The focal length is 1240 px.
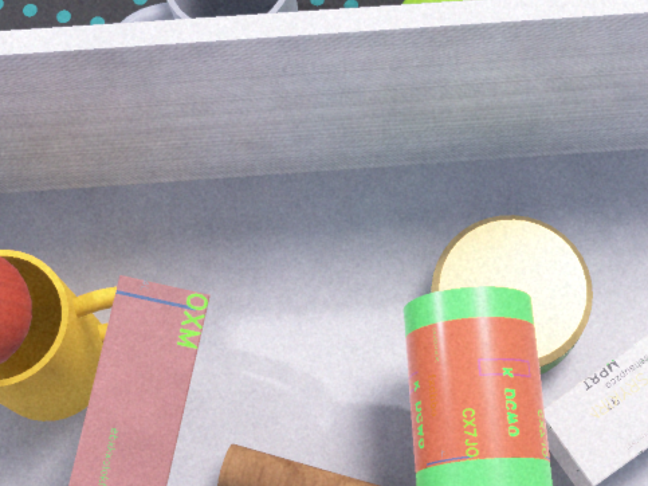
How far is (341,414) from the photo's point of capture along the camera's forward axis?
0.662 metres

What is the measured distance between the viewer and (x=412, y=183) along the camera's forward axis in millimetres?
699

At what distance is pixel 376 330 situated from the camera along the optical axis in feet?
2.212

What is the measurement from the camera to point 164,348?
0.564 metres

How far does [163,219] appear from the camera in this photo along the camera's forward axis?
700 mm

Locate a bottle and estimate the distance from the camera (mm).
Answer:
(479,426), 556 mm

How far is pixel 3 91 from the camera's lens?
585 mm

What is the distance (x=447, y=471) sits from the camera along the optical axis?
55.6cm

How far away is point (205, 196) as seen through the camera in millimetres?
703
